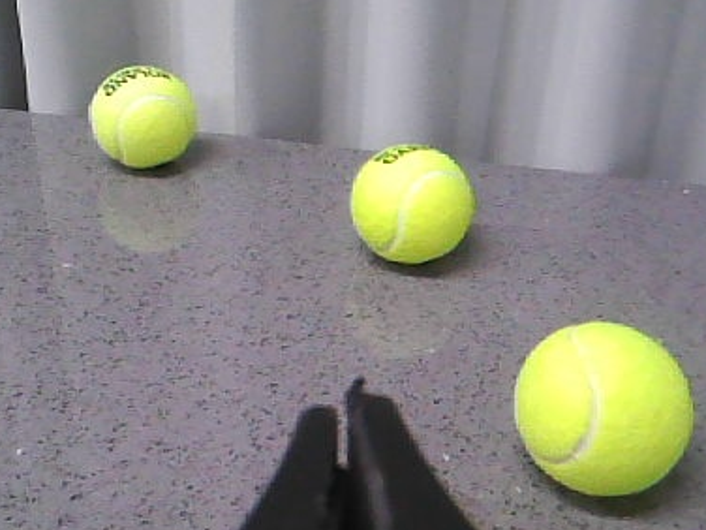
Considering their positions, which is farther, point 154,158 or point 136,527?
point 154,158

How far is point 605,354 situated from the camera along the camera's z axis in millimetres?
358

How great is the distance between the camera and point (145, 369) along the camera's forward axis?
1.417 ft

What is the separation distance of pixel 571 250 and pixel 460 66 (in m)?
0.175

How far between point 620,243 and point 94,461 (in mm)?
335

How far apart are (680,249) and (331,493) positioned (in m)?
0.510

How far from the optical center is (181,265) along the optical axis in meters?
0.512

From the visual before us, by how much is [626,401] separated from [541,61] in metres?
0.354

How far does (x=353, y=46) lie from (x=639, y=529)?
0.404 meters

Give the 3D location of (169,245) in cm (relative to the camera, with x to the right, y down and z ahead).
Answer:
(-10.5, -1.1, 52.9)

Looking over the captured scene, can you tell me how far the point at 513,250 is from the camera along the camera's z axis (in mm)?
547

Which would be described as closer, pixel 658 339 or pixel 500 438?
pixel 500 438

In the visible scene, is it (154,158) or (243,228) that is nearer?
(243,228)

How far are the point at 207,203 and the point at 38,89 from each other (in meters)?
0.207

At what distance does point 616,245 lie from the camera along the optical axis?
1.831 ft

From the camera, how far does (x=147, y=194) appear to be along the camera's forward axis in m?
0.583

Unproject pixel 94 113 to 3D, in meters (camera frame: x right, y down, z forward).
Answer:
(-0.166, -0.097, 0.589)

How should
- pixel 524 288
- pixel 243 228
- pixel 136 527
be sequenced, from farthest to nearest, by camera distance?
1. pixel 243 228
2. pixel 524 288
3. pixel 136 527

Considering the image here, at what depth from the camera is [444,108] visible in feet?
2.174

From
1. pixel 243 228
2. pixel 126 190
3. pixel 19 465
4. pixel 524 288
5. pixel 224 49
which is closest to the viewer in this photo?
pixel 19 465

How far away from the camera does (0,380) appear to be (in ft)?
1.377

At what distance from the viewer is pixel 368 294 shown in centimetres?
49.8

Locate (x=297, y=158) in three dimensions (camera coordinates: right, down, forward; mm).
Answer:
(-39, -74, 643)
